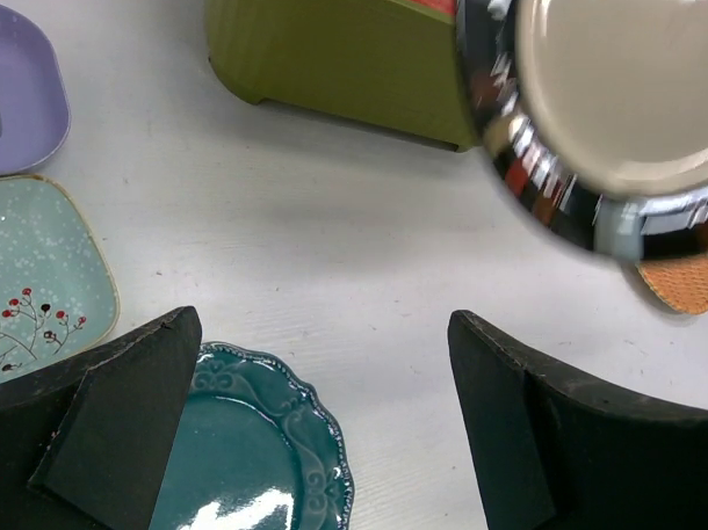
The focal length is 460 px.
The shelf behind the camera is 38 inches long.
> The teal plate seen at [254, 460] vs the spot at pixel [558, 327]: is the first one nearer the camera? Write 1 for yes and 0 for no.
1
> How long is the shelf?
38 inches
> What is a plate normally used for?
A plate is normally used for serving or holding food.
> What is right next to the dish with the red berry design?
A purple dish
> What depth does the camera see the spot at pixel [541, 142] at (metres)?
about 0.201 metres
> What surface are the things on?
A white, scuffed tabletop
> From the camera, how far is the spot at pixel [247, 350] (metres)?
about 0.337 metres
